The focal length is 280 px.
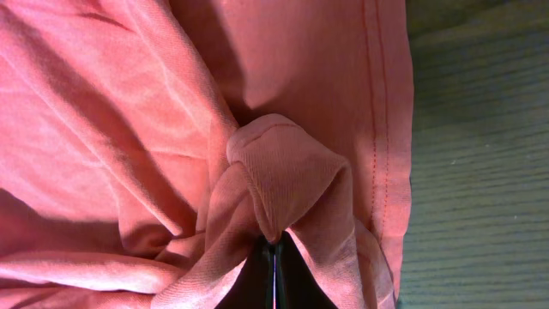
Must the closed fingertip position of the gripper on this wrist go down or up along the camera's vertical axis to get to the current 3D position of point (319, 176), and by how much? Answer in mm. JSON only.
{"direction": "up", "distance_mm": 26}

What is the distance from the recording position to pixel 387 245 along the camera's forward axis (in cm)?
14.6

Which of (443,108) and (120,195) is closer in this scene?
(443,108)

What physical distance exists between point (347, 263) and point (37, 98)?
0.628 ft

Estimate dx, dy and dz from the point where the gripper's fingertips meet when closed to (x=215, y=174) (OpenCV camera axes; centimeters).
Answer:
(-2.9, -2.4, 4.9)

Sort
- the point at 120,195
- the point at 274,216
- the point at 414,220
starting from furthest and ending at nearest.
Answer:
the point at 120,195 > the point at 414,220 > the point at 274,216

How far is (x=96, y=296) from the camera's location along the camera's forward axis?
0.182m

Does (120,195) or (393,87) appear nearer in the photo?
(393,87)

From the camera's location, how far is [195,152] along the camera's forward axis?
0.493 feet

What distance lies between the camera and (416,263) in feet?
0.485

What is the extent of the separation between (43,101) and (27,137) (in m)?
0.027

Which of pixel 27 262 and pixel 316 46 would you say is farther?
pixel 27 262

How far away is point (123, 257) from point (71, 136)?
0.258 ft

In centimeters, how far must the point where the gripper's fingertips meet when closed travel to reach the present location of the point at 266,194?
2.1

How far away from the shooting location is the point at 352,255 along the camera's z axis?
0.129 meters

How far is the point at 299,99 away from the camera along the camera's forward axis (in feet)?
0.448

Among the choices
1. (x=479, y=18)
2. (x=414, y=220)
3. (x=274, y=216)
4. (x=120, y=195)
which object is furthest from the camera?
(x=120, y=195)

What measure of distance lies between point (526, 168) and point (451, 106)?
46 millimetres

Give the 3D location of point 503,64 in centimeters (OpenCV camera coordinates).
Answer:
(10.1, -3.9, 12.0)

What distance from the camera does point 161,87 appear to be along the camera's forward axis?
0.144 metres

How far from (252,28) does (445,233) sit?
0.461 feet

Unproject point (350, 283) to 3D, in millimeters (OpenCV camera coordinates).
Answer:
(37, 61, 130)

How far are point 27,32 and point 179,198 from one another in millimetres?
114

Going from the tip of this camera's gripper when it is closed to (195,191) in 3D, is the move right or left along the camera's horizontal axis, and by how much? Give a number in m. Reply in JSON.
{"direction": "left", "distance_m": 0.043}

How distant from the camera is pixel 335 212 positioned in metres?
0.119

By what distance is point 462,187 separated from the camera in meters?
0.135

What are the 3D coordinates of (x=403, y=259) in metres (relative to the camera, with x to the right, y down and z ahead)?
(0.071, 0.057, 0.148)
